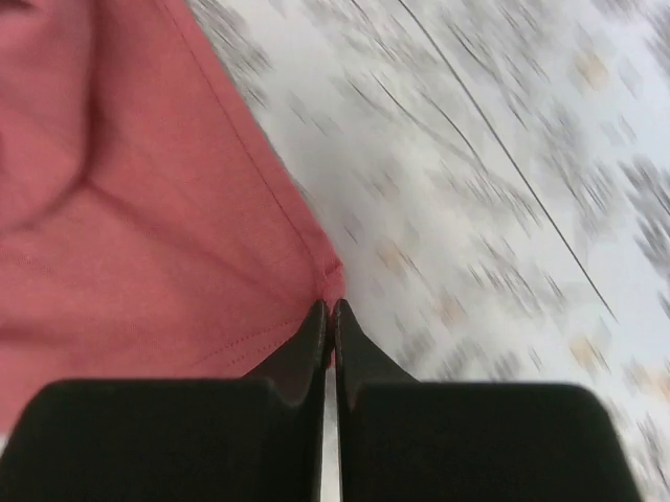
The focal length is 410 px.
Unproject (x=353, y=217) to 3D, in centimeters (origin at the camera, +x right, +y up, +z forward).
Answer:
(0.7, 1.5, 15.7)

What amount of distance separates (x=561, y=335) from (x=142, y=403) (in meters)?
0.172

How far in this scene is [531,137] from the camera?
0.493 ft

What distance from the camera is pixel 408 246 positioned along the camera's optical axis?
15.9 cm

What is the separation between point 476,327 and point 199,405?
0.491ft

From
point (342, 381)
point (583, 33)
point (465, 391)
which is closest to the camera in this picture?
point (465, 391)

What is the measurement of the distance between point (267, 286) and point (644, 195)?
0.482 feet

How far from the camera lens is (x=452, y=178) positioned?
15.3 cm

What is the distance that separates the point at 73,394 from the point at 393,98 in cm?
14.0

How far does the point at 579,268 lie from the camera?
0.525 feet

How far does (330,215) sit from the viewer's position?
157 millimetres

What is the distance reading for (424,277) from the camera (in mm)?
161

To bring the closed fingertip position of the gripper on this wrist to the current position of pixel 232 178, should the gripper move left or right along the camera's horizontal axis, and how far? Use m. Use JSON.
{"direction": "left", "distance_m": 0.036}

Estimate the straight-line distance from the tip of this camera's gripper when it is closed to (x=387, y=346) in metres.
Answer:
0.034

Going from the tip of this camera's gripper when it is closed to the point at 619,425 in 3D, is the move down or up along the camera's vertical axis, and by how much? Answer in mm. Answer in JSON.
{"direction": "down", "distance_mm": 53}

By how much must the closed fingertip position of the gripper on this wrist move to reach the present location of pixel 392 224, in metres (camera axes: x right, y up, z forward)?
(0.023, 0.031, 0.008)

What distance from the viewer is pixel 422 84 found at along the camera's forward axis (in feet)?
0.482

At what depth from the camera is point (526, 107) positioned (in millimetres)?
148

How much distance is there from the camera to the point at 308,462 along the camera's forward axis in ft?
0.192

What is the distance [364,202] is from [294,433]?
0.116 metres

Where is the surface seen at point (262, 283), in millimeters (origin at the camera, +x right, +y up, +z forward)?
(-28, -11, 157)

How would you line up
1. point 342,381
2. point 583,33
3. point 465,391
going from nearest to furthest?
point 465,391 < point 342,381 < point 583,33

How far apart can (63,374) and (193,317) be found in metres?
0.059

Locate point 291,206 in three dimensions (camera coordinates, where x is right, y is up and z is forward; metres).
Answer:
(-0.016, 0.018, 0.152)

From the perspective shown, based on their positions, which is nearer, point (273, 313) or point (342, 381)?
point (342, 381)
